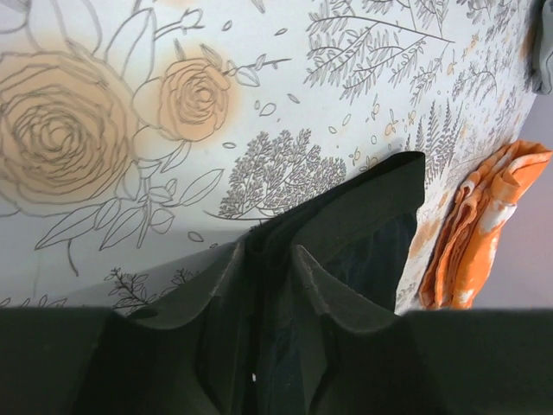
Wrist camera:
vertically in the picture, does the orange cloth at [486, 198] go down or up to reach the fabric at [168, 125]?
Up
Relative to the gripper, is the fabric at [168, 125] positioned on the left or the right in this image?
Left
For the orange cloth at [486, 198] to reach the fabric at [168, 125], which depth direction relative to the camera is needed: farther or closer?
Closer
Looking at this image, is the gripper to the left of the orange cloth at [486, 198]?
Yes
